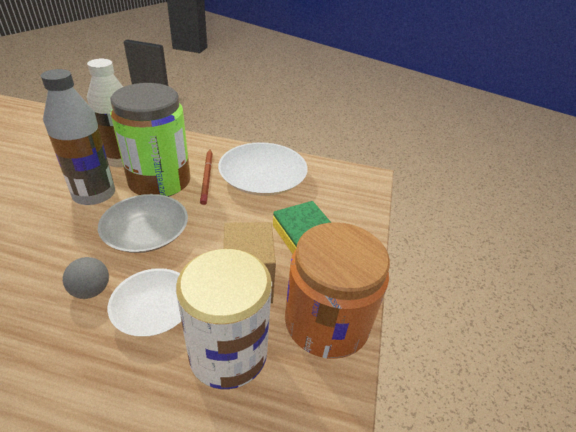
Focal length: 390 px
Along the camera's optical axis, how much farther is the jar at <151, 138> than the can at <225, 316>?
A: 0.467 metres B: 0.197 metres C: 0.303 metres

B

Say whether the bowl at <145, 303> is located less than 0.8 metres from the camera that shot this.
A: No B: Yes

B

Farther one, the spot at pixel <428, 299> or the bottle at <76, 140>?
A: the bottle at <76, 140> B: the spot at pixel <428, 299>

B

Estimate how far from the lens the spot at pixel <15, 278> is.
A: 0.242 metres B: 0.427 metres

B

At what distance from the camera does the spot at pixel <45, 152> appear?
A: 0.609 metres B: 1.336 metres

A

So is the spot at pixel <79, 160> further from the camera than 1 metre, would you say?
A: Yes B: No

B

